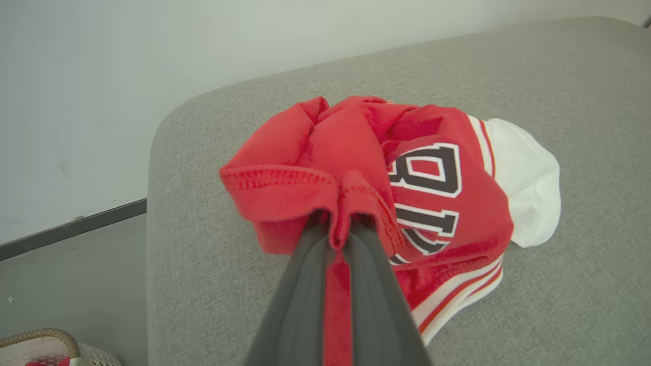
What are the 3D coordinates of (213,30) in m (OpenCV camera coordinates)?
(-0.168, -0.227, 0.368)

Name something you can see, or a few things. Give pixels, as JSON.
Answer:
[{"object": "grey seat", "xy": [560, 76]}]

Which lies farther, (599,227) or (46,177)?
(46,177)

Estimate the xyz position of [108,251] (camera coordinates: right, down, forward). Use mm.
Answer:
(-462, 148, 515)

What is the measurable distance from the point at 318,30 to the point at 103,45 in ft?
1.04

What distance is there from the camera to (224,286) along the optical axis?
16.3cm

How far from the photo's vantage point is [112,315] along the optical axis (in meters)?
0.45

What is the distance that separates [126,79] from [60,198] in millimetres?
380

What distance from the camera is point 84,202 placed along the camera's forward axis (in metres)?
0.57

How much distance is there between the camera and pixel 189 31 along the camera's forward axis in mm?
360

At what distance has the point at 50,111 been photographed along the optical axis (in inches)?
15.16

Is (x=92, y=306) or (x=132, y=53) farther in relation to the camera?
(x=92, y=306)

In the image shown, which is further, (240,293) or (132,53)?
(132,53)

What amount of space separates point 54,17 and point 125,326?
50.5 cm

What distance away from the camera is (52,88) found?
359 millimetres

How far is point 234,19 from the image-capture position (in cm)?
36.3

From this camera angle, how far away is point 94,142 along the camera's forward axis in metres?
0.46

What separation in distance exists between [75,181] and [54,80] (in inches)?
10.21
